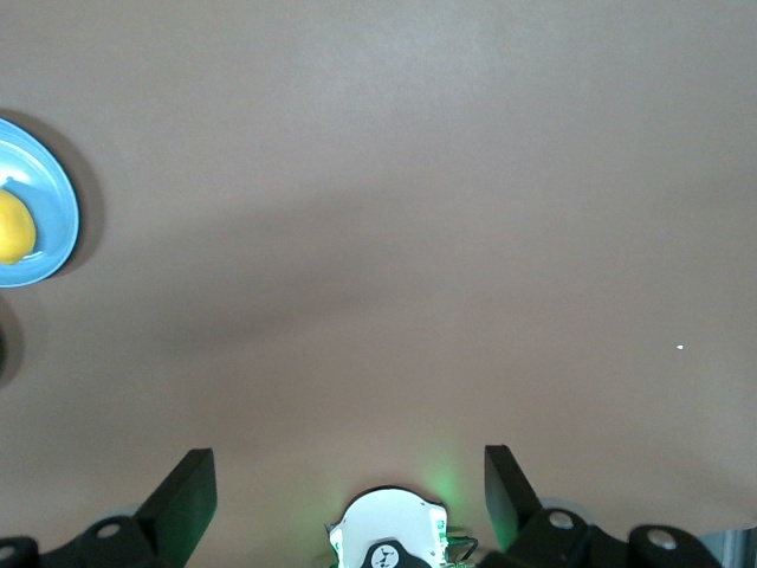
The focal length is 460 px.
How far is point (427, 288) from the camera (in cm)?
59.9
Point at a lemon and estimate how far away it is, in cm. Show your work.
Position in the image: (11, 227)
Endpoints: (18, 199), (18, 260)
Apparent size = 260 - 199 = 61 px
Actual size ~ 6.9 cm
Depth = focal length * actual size / apparent size = 460 * 6.9 / 61 = 52.0 cm
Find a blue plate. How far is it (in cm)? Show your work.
Position in the image: (50, 195)
Endpoints: (39, 143), (39, 279)
Apparent size = 279 - 143 = 136 px
Actual size ~ 15.8 cm
Depth = focal length * actual size / apparent size = 460 * 15.8 / 136 = 53.4 cm
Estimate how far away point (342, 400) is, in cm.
64.8
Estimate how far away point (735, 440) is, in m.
0.717
